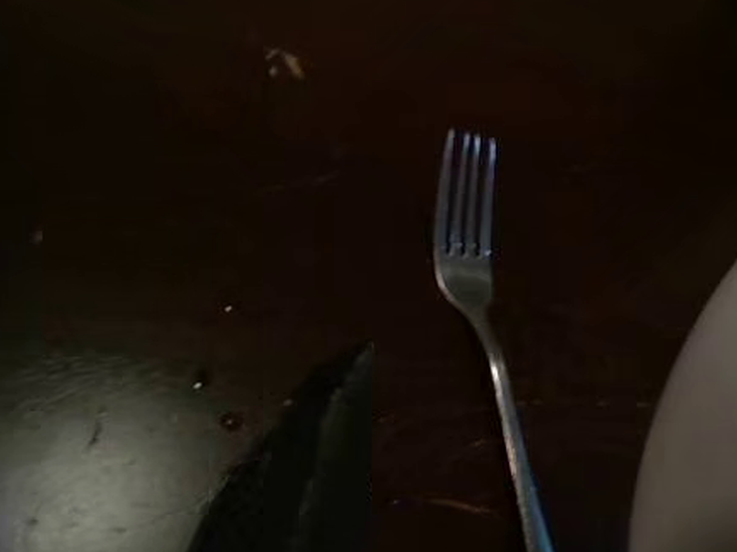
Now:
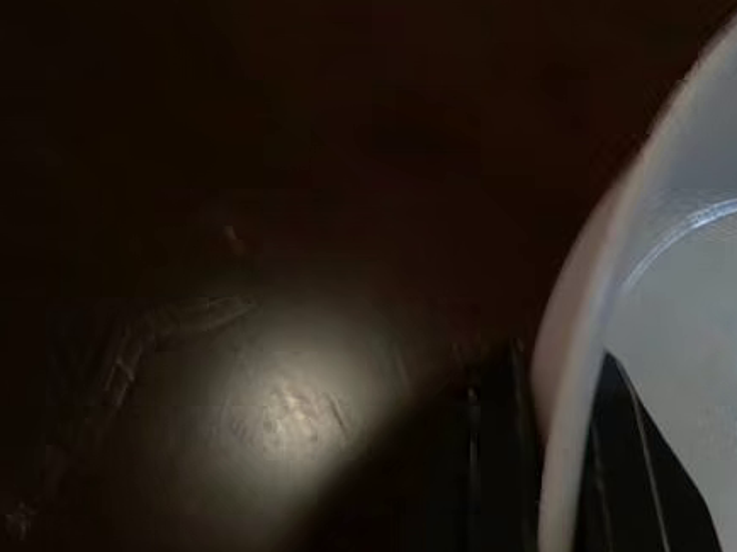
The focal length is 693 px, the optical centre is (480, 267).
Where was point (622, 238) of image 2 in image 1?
moved
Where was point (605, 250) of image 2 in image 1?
moved
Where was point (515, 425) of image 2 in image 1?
on the gripper
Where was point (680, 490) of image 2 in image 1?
on the gripper
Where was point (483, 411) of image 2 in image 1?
on the gripper
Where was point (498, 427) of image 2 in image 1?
on the gripper
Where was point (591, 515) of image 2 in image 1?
on the gripper
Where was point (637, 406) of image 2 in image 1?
on the gripper
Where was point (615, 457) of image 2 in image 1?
on the gripper
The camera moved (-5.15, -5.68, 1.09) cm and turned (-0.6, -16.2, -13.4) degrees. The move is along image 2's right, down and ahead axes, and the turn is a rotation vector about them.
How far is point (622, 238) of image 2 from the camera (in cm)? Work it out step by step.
Same point in image 1: it moved, so can't triangulate
Estimated depth ≈ 7.2 cm
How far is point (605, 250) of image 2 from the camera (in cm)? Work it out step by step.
Same point in image 1: it moved, so can't triangulate
Estimated depth ≈ 7.2 cm
